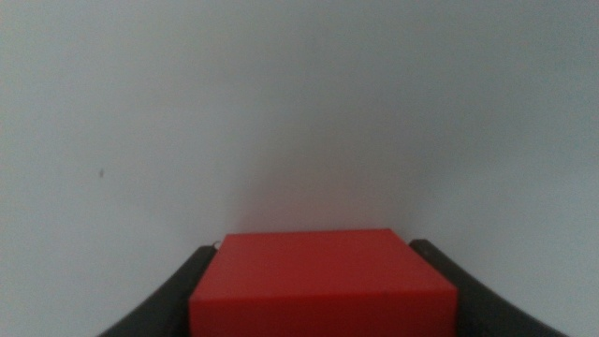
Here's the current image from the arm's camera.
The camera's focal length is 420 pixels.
- Euclidean distance pixel column 568, row 220 to the red cube seen at column 322, row 290: 0.102 m
- the red cube seen at column 322, row 290 camera depth: 0.088 m
- pixel column 214, row 84 z-depth: 0.131 m
- range to pixel column 566, row 285: 0.146 m
- pixel column 235, row 254 z-depth: 0.114 m
- depth of pixel column 202, row 117: 0.132 m
- pixel column 568, row 220 camera depth: 0.144 m
- depth of pixel column 164, row 84: 0.130 m
